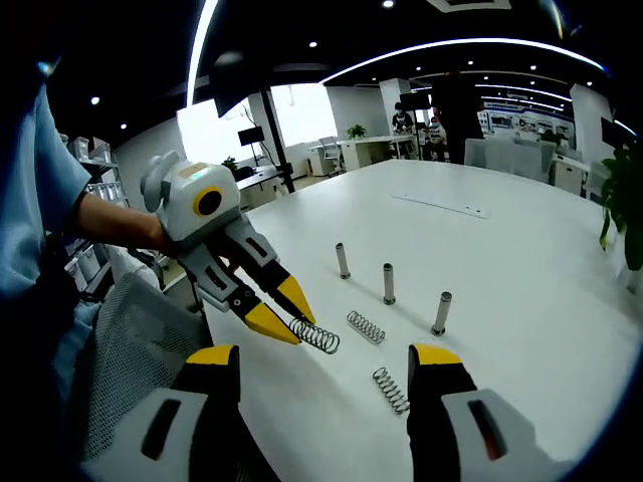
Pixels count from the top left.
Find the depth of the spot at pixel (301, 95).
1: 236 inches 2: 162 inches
2
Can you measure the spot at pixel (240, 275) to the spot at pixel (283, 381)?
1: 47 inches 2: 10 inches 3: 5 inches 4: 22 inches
2
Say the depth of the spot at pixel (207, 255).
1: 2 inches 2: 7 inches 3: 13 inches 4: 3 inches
2
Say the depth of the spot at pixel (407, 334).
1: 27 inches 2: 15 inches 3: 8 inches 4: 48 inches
3
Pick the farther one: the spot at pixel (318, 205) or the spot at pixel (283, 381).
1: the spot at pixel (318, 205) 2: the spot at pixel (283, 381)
1
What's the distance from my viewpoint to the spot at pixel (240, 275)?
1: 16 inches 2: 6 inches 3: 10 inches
1
